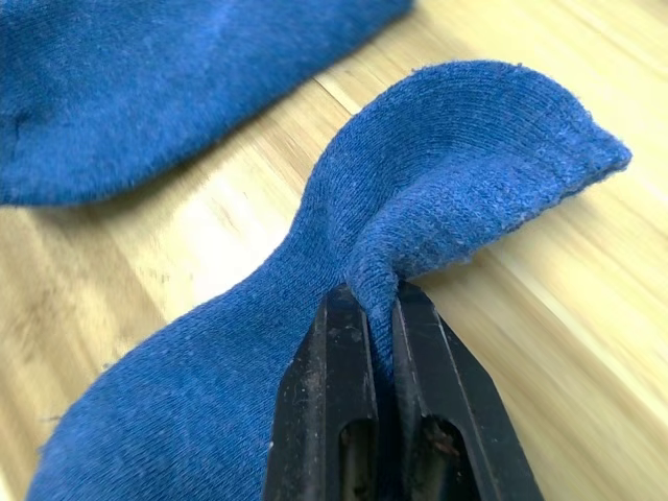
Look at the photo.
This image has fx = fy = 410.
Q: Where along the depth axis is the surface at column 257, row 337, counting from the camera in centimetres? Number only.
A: 9.9
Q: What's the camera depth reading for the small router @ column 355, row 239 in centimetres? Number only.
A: No small router in view.
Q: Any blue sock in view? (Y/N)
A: Y.
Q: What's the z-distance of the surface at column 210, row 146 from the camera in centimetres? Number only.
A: 13.1
